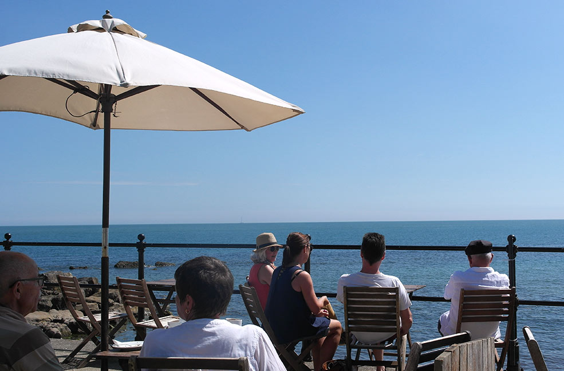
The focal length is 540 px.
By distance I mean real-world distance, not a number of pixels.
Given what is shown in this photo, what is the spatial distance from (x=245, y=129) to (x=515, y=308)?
2.86 m

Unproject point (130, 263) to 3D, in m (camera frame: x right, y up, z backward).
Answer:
(-14.49, -7.46, -51.84)

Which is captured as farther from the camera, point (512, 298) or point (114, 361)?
point (114, 361)

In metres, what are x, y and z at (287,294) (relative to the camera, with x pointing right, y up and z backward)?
(0.04, -0.82, -4.08)

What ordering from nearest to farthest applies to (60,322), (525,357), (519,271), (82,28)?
1. (82,28)
2. (525,357)
3. (60,322)
4. (519,271)

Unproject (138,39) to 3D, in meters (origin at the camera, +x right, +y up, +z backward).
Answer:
(-0.88, 0.90, -3.34)

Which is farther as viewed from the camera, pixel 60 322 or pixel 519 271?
pixel 519 271

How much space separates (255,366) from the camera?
2.08 meters

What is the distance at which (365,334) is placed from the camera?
4.16m

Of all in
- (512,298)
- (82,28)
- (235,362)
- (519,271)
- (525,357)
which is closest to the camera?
(235,362)

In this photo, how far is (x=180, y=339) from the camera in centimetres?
209

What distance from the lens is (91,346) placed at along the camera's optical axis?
606 cm

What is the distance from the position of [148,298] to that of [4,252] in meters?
2.77

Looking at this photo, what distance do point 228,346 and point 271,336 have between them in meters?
2.05

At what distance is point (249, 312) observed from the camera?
4324 mm

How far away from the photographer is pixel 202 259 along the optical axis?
7.14 feet

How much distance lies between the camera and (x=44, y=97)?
4.51m

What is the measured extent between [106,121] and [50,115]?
44.5 inches

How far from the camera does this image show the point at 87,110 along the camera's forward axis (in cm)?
477

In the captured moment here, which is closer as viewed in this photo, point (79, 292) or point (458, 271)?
point (458, 271)

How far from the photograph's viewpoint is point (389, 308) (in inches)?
154

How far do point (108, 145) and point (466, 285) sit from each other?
2935 mm

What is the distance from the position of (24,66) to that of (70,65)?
8.0 inches
